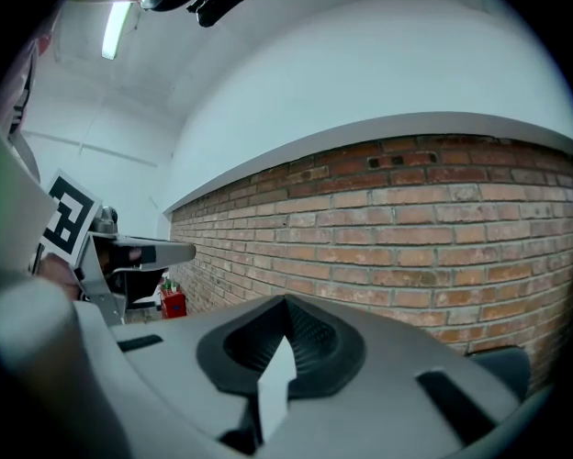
(1) I'd like to know which is nearer the camera: point (219,177) or point (332,109).
Solution: point (332,109)
(2) Which of point (229,263) or point (248,286) is the shorter distance from the camera?
Solution: point (248,286)
(3) How far away from the viewer does point (254,126) sit in inches? Just the number.
Solution: 19.4
(4) Looking at this photo, would you say point (356,199) is nearer to the camera than point (303,346)? Reply YES or NO.
Solution: NO
(5) Please determine how far apart point (219,177) and point (332,109) are. (Unit: inches) Just the number.
Solution: 22.9
